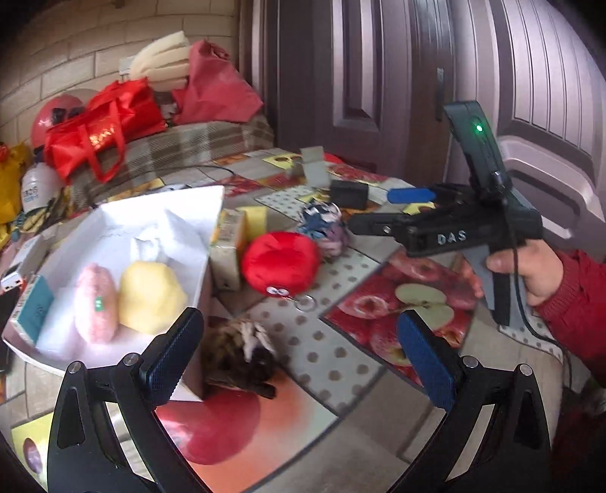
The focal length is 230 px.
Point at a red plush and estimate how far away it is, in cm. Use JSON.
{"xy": [280, 264], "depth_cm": 18.4}
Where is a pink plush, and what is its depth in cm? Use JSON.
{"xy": [104, 308], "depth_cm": 12.8}
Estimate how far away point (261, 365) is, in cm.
13.8
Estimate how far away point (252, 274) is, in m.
0.19
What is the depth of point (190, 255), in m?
0.21
